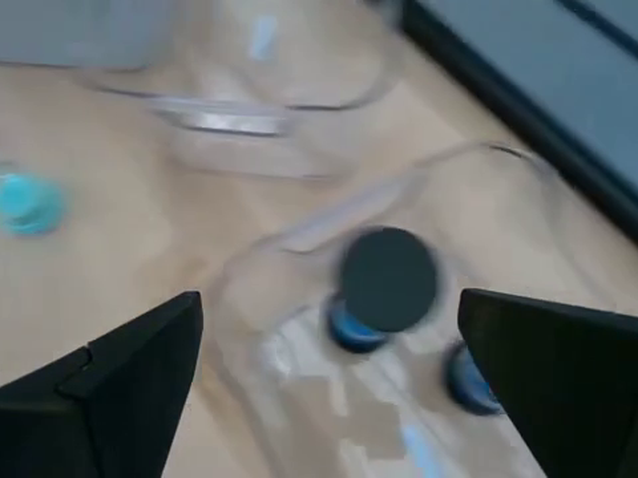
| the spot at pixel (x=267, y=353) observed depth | 0.269 metres |
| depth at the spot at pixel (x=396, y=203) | 0.309 metres |
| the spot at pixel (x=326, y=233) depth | 0.299 metres |
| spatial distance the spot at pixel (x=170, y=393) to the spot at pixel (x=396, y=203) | 0.246 metres |
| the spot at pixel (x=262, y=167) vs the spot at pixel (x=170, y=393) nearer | the spot at pixel (x=170, y=393) |
